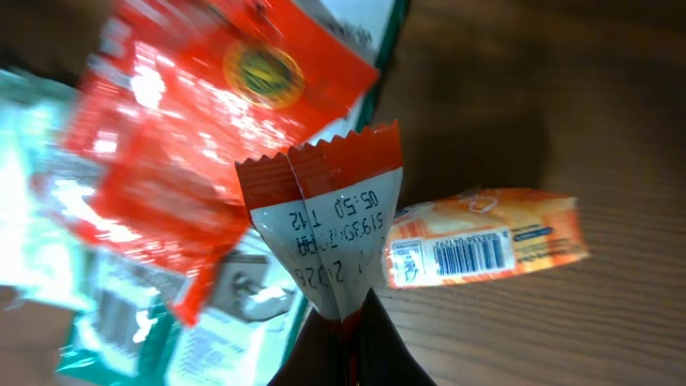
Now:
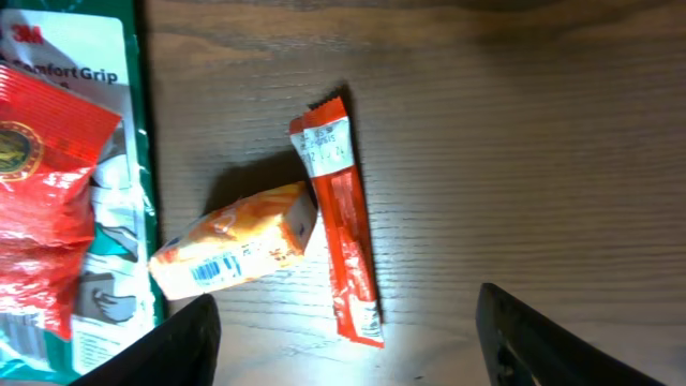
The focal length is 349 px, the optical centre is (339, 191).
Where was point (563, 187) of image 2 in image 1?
out of view
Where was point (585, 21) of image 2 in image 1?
out of view
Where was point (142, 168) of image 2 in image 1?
hidden
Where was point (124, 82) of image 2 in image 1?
[374, 48]
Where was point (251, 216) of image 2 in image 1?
[519, 200]
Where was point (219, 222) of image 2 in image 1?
[475, 201]
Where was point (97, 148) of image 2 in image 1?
[352, 96]
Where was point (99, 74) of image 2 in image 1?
[355, 34]
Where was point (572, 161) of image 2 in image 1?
out of view
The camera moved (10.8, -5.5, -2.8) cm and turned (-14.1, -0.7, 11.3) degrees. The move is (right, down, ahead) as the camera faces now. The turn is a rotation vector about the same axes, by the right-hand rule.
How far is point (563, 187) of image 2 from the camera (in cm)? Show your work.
Same point in image 1: out of view, so can't triangulate
Estimated depth ≈ 18.5 cm
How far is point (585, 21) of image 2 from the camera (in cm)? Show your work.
Same point in image 1: out of view, so can't triangulate
Estimated depth ≈ 15.8 cm
